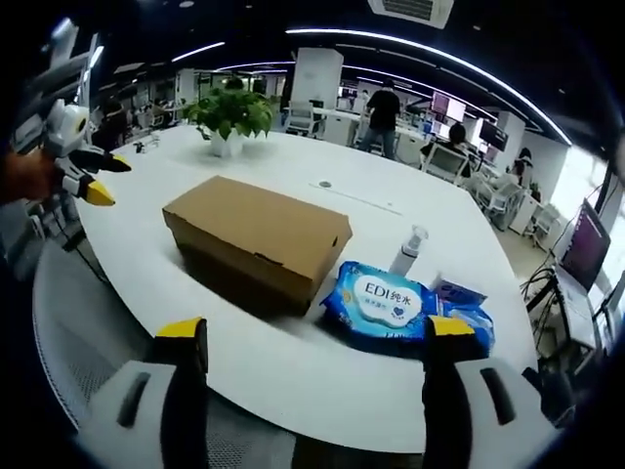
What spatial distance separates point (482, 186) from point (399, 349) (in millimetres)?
2984

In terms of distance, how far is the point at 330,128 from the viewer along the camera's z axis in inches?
118.32

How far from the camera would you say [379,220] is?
52.4 cm

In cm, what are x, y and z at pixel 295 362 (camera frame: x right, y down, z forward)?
(-2.4, 17.1, 22.9)

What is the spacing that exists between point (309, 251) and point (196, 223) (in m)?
0.178

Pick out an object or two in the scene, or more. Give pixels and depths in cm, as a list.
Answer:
- slim white spray bottle (406,250): 30.3 cm
- soft glossy blue wipes pack (383,301): 27.7 cm
- leafy potted plant (230,117): 63.4 cm

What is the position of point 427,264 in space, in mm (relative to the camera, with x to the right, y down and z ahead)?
(255, 75, 408)

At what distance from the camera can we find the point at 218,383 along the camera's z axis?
18.4 centimetres

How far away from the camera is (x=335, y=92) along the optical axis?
4.605 meters

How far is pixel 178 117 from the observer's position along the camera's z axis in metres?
4.333

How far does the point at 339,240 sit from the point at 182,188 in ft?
1.724

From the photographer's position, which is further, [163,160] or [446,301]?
[163,160]

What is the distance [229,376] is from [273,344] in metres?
0.078

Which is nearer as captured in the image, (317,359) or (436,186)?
(317,359)

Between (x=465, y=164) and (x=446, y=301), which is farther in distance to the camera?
(x=465, y=164)

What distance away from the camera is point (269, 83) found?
5.060m

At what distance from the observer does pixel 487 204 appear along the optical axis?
2.047 metres

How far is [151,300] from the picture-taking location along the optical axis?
24.8 cm
